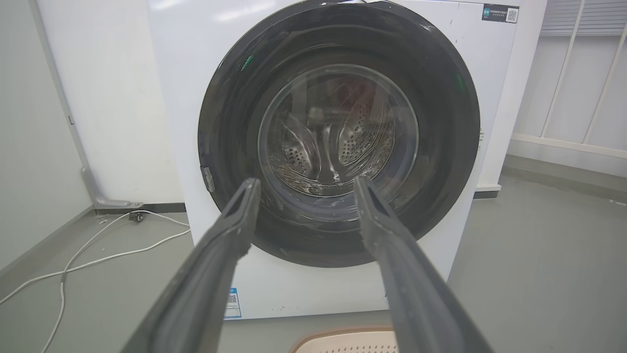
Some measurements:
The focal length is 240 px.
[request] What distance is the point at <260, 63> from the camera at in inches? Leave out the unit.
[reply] 14
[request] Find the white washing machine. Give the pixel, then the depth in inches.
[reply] <181, 73>, 15 inches
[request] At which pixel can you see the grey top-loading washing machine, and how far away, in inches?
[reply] no grey top-loading washing machine in this image
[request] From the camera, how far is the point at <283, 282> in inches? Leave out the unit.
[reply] 23
